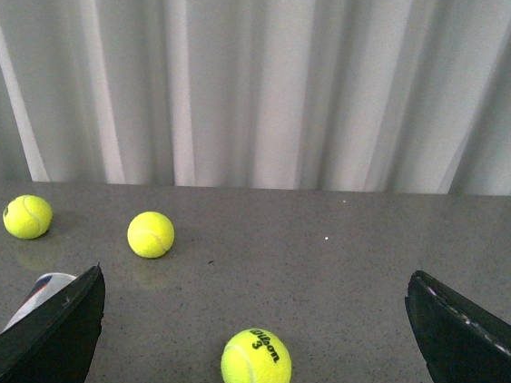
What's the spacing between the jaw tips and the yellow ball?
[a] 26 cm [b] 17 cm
a
